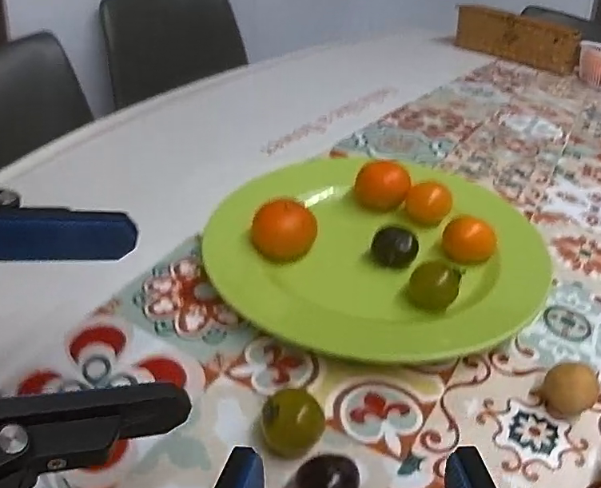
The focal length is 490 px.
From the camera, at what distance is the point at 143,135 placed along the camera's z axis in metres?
0.522

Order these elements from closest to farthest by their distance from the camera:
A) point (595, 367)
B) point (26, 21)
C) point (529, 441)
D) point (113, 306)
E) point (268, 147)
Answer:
point (529, 441), point (595, 367), point (113, 306), point (268, 147), point (26, 21)

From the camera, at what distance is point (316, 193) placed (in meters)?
0.368

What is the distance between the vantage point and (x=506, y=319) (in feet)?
0.787

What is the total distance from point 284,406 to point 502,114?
53.4cm

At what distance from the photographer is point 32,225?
14.4cm

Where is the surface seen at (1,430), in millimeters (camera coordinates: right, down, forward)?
(-69, 38, 91)

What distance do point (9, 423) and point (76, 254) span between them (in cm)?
7.3

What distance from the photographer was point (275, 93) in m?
0.627

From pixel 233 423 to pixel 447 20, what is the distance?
1995 millimetres

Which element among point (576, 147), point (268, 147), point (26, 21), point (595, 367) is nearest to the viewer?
point (595, 367)

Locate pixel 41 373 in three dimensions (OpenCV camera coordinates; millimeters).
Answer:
(-145, 65, 240)

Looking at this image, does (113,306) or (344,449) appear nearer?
(344,449)

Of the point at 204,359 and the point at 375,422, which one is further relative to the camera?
the point at 204,359

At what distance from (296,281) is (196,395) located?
0.310 feet

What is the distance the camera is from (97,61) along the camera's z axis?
1.023m

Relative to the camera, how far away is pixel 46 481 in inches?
7.29

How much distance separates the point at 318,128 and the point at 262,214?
0.244 metres

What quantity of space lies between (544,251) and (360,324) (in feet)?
0.456

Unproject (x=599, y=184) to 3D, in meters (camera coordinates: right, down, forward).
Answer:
(0.296, -0.071, 0.431)

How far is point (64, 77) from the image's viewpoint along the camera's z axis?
829 millimetres

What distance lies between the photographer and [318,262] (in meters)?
0.307
